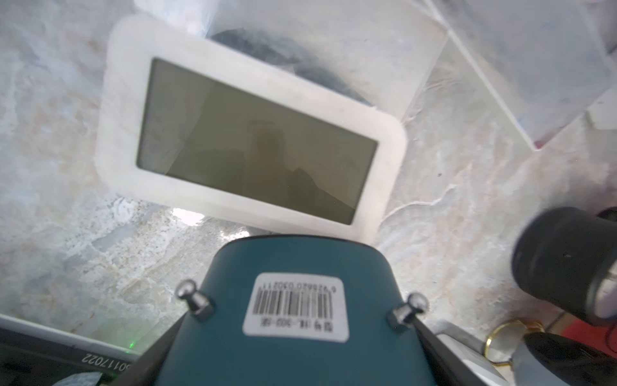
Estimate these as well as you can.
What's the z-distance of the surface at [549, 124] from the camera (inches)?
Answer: 7.0 in
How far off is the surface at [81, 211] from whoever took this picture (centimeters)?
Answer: 13.7 cm
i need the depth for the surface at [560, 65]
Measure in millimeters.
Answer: 165 mm
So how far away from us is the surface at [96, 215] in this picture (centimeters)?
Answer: 13.9 cm
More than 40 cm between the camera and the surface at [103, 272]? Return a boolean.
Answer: False
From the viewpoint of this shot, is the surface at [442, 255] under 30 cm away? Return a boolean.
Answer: True
